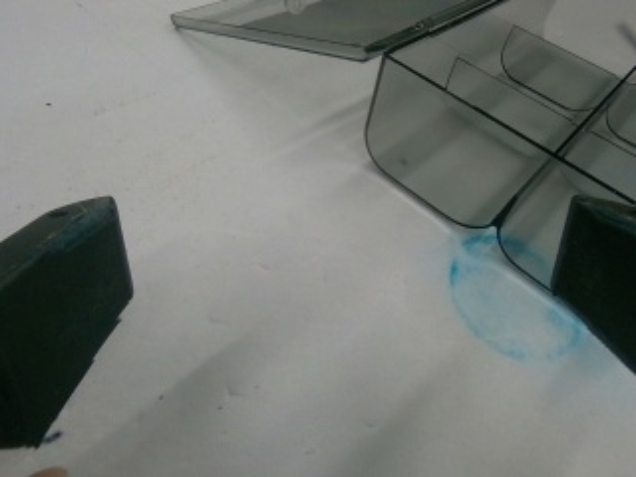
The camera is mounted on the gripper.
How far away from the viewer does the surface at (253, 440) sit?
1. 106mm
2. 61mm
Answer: 1
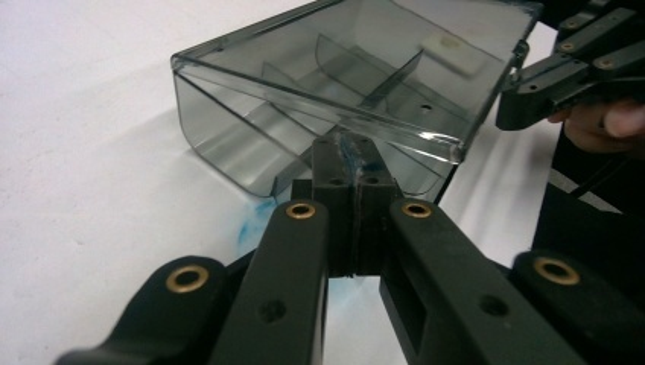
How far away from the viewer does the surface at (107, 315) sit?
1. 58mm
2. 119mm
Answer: 2
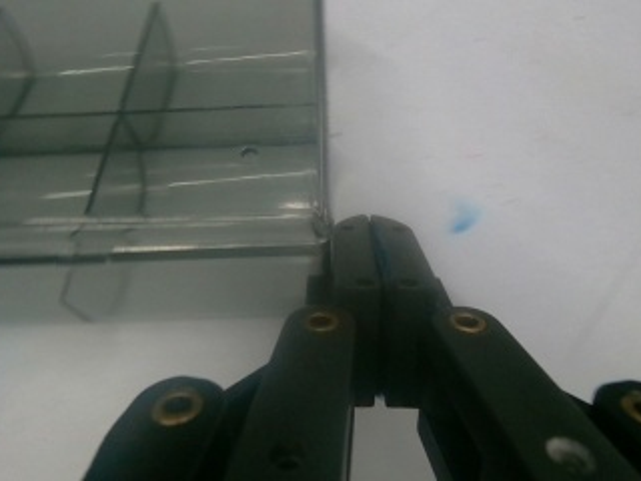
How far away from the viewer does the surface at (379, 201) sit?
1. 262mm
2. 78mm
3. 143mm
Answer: 3
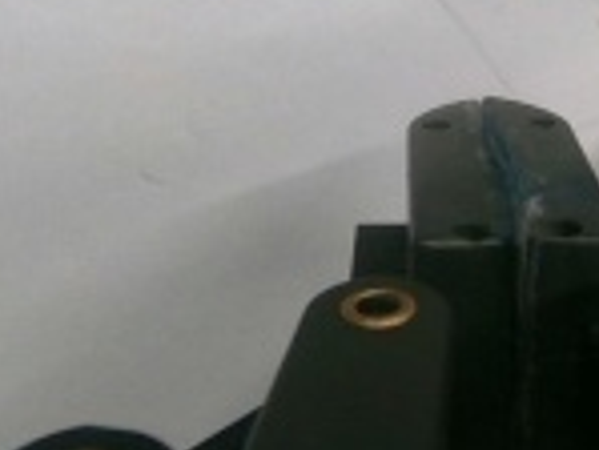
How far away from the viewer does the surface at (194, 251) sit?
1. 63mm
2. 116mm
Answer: 2
